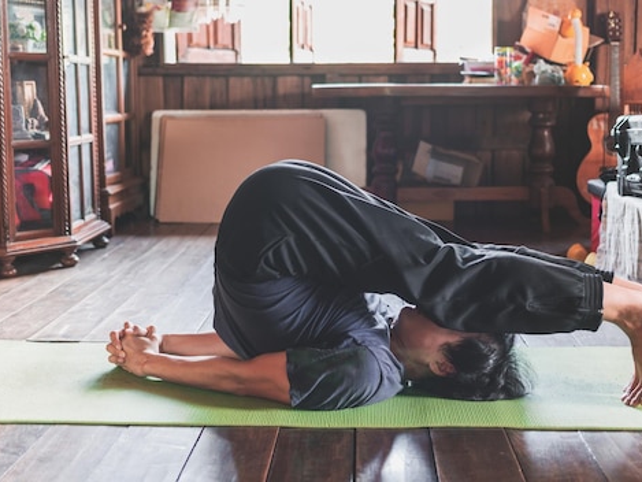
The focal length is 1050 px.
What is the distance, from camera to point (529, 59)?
5.14 meters

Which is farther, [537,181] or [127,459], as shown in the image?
[537,181]

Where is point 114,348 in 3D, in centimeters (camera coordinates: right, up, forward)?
(-49, -25, 248)

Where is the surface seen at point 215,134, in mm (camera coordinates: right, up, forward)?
(-543, 547, 5429)

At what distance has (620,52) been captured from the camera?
5.33 m

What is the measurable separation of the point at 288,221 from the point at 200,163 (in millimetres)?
3428

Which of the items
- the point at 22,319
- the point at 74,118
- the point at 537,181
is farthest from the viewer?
the point at 537,181

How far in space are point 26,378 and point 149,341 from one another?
0.97 ft

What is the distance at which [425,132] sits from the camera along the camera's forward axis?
5.57 meters

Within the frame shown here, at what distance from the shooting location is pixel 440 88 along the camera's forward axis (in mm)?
4646

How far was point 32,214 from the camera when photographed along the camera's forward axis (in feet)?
13.3

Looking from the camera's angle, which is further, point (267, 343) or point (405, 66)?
point (405, 66)

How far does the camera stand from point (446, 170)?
5442 millimetres

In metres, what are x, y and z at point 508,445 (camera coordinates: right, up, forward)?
(0.35, -0.39, 1.98)

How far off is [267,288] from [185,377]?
33 cm

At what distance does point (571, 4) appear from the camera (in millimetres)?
5360

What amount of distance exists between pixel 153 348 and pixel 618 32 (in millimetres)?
3441

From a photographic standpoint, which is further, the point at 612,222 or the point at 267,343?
the point at 612,222

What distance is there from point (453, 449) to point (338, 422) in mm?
261

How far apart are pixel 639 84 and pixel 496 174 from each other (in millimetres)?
1485

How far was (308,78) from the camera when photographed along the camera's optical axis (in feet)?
18.2

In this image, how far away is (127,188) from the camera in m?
5.36

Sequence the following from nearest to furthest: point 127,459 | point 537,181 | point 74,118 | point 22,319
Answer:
point 127,459 < point 22,319 < point 74,118 < point 537,181
